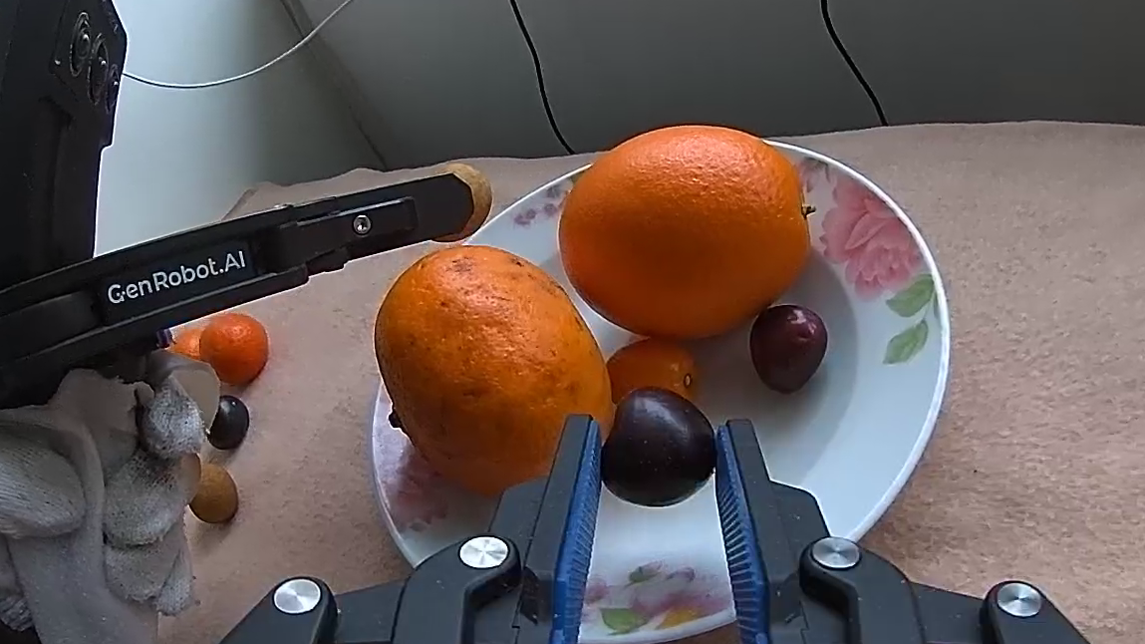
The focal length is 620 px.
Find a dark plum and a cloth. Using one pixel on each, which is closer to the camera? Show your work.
Dark plum: pixel (661, 441), depth: about 11.1 cm
Cloth: pixel (1115, 423), depth: about 13.3 cm
Compare the depths: 11.1 < 13.3
Answer: dark plum
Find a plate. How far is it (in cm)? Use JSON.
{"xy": [849, 436], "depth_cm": 14.3}
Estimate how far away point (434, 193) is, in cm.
17.2
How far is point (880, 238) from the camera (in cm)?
17.2
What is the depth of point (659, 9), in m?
0.377
